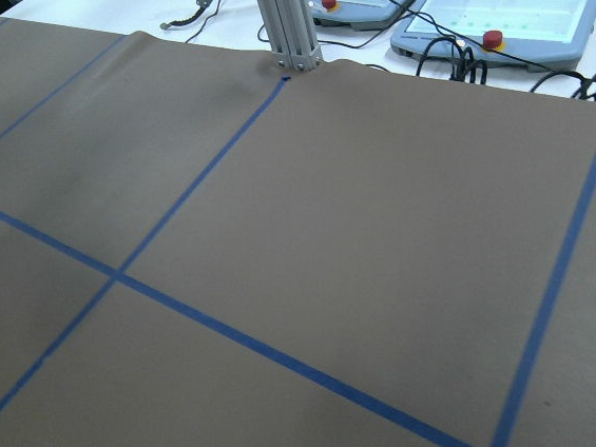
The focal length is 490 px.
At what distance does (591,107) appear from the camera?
51.7 centimetres

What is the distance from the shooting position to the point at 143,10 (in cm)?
119.7

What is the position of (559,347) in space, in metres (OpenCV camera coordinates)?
(0.200, 0.095, 0.366)

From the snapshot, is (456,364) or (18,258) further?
(18,258)

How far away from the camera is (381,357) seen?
1.295ft

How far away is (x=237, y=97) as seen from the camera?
68.4 cm

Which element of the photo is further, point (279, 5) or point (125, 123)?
point (125, 123)

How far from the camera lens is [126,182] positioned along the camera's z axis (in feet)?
2.034

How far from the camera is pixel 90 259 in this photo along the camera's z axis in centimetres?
54.6

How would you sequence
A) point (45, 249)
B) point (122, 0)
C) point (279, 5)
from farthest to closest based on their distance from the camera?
point (122, 0) > point (279, 5) > point (45, 249)

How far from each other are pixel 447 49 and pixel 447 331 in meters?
0.532

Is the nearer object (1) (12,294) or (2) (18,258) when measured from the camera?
(1) (12,294)

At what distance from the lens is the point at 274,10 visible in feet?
2.056

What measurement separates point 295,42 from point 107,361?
0.452 m

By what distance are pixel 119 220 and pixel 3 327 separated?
161 millimetres

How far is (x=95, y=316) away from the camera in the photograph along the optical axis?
49.2 cm

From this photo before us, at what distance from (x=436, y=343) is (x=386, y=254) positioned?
99 mm

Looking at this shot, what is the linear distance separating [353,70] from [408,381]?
0.435m

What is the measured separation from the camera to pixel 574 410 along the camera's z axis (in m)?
0.336

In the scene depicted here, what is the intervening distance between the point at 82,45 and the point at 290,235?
0.657 metres

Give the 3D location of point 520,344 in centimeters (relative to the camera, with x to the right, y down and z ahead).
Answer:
(17.3, 9.4, 37.5)

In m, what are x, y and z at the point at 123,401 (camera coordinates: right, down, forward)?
(-0.150, 0.154, 0.424)

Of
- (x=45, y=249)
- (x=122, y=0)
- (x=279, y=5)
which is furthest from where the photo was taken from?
(x=122, y=0)
